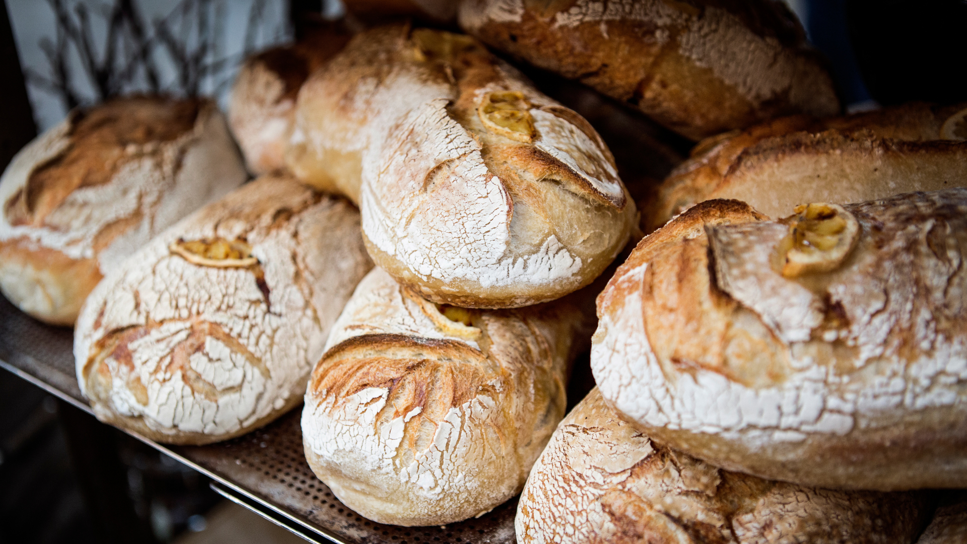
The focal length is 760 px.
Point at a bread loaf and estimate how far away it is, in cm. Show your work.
Position in the image: (461, 171)
Endpoints: (314, 74), (606, 263)
Size in the image = sqrt((606 - 314)^2 + (263 - 74)^2) = 348 px
Actual size ≈ 19.0 cm
Depth = focal length * actual size / size in the image = 760 * 19.0 / 348 = 41.5 cm
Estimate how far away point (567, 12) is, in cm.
44.9
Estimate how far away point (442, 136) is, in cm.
41.3
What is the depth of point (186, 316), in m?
0.466
